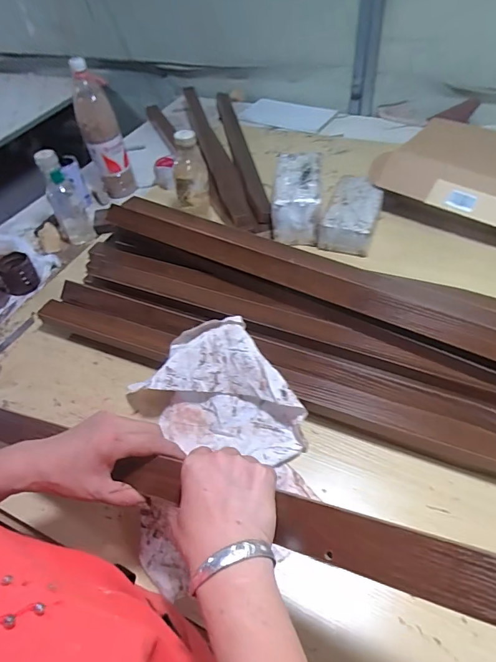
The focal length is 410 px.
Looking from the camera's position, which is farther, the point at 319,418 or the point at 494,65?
the point at 494,65

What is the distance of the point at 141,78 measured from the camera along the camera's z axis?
1.504 meters

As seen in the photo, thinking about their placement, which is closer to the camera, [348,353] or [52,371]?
[348,353]

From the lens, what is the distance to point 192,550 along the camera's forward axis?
0.971 ft

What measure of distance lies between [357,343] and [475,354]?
156 millimetres

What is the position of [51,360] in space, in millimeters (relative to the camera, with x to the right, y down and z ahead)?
(-342, 52, 709)

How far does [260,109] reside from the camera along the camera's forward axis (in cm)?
138.3

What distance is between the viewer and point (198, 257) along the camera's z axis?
0.750 meters

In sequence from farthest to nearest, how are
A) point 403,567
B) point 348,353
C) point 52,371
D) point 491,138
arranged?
point 491,138, point 52,371, point 348,353, point 403,567

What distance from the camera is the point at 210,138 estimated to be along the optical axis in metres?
1.179

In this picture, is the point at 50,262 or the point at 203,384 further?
the point at 50,262

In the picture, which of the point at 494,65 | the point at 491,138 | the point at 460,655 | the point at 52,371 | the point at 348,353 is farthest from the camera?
the point at 494,65

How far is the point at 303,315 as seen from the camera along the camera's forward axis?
2.182 feet

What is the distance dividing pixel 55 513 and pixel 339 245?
667 mm

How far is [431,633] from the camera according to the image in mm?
424

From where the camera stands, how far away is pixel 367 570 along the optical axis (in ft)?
0.944

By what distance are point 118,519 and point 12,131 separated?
4.301ft

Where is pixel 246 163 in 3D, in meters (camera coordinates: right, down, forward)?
(-0.004, -0.414, 1.007)

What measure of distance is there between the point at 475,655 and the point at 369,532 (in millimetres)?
258

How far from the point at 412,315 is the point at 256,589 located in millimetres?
435

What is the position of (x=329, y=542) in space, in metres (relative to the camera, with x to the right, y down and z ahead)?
(0.061, 0.158, 0.304)

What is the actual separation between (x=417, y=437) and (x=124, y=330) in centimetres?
46.5

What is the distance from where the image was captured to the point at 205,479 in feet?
1.075
